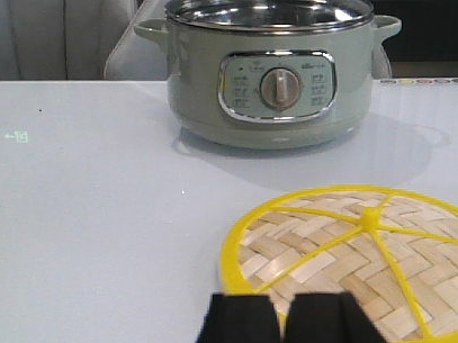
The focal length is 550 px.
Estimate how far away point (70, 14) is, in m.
1.43
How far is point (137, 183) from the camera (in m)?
0.56
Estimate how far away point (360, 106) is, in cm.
62.8
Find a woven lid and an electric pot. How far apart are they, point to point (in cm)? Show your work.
Woven lid: at (431, 273), depth ~ 37.2 cm
Electric pot: at (269, 51), depth ~ 54.8 cm
Difference in the image plane ~ 22.2 cm
Depth difference = 54.8 - 37.2 = 17.6 cm
Straight-line distance = sqrt(difference in the image plane**2 + depth difference**2) = sqrt(22.2**2 + 17.6**2) = 28.3 cm
